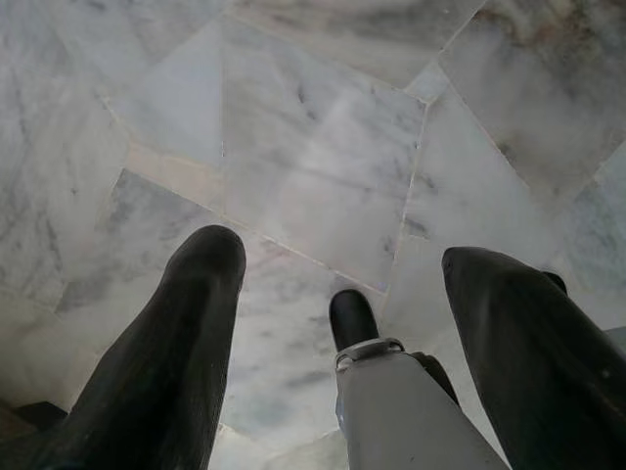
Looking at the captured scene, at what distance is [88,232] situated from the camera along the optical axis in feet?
2.254

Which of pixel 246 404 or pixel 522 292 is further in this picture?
pixel 246 404

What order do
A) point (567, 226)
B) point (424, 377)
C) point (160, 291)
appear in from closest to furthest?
1. point (160, 291)
2. point (424, 377)
3. point (567, 226)

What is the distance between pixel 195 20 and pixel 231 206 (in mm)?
327

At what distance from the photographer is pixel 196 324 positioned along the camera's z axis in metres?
0.066

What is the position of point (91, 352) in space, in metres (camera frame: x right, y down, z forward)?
(-0.386, 0.205, 0.684)

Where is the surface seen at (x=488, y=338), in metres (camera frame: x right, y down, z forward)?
(0.035, 0.021, 0.079)

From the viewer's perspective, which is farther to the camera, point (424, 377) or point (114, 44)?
point (114, 44)

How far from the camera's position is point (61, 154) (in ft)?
2.277

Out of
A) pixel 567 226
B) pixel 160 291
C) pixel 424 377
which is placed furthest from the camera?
pixel 567 226

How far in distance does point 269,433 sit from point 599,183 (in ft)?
2.183

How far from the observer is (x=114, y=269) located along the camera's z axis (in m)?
0.682

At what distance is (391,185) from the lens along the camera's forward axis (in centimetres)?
64.6

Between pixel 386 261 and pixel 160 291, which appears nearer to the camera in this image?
pixel 160 291

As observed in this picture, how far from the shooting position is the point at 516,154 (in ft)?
2.083

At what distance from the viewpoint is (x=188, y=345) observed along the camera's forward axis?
0.063m

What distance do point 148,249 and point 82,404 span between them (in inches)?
26.36

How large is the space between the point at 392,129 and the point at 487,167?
0.164 m

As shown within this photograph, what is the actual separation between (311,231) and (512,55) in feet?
1.417

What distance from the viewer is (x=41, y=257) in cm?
69.4

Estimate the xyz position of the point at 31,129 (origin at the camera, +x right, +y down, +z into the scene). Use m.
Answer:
(-0.500, -0.185, 0.699)

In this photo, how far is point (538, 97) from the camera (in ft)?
2.083

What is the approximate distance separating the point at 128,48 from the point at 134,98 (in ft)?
0.292
